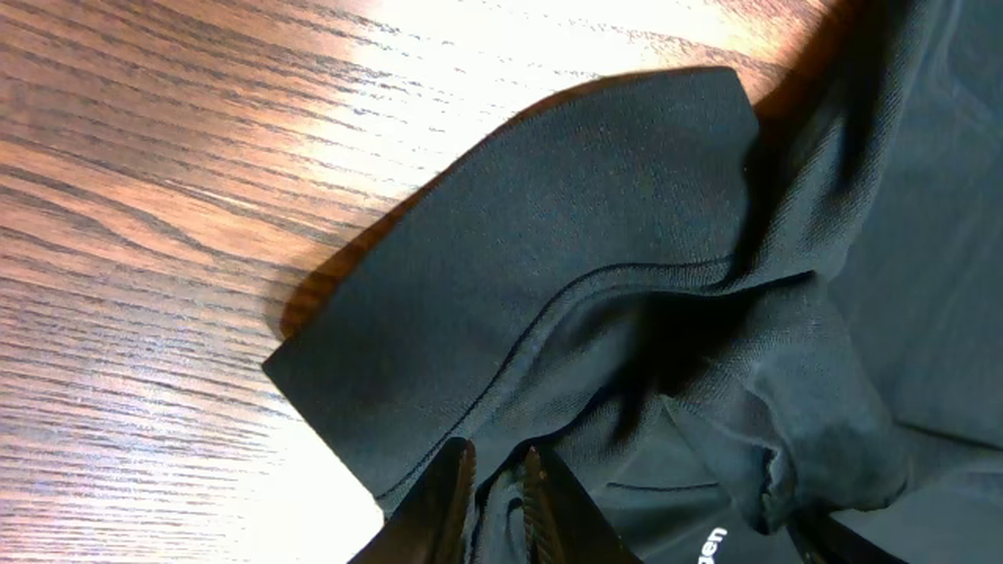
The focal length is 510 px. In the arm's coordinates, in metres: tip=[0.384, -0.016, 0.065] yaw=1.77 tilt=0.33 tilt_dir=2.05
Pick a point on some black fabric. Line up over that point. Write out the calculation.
Black fabric: pixel (586, 310)
Going straight down, the gripper lands at: (432, 321)
Offset right in the image ≈ 0.050 m
Offset up in the image ≈ -0.002 m
Image right, in the arm's axes = (cos(yaw), sin(yaw)) = (cos(1.77), sin(1.77)) = (-0.198, 0.980)
Image up, in the arm's axes = (-sin(yaw), cos(yaw)) = (-0.980, -0.198)
Move = offset right × image right + offset up × image up = 0.050 × (-0.198, 0.980) + (-0.002) × (-0.980, -0.198) = (-0.008, 0.049) m
New position = tip + move = (0.384, -0.016) + (-0.008, 0.049) = (0.376, 0.033) m
Distance to move = √((-0.008)² + 0.049²) = 0.050 m
Lined up already (within 0.02 m)? 0.050 ≥ 0.02, so no
